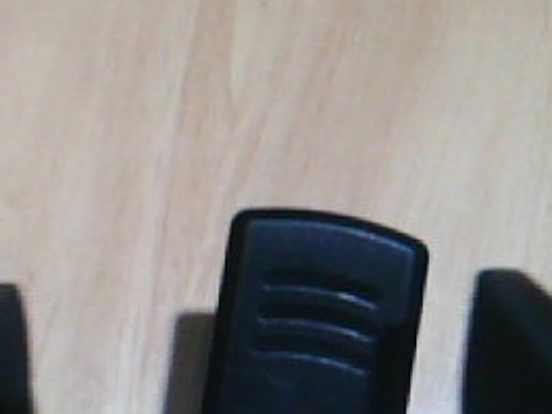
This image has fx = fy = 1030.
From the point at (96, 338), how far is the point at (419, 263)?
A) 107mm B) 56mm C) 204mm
A
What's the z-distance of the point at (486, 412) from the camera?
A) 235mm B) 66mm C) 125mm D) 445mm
C
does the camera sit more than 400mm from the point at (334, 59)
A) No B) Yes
A
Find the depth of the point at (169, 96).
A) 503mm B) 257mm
B
